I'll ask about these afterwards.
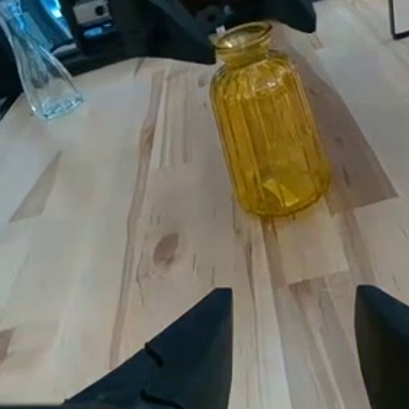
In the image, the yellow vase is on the right.
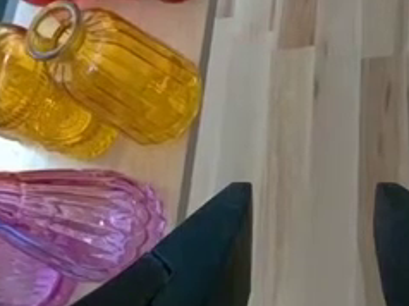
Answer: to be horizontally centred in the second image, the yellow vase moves right.
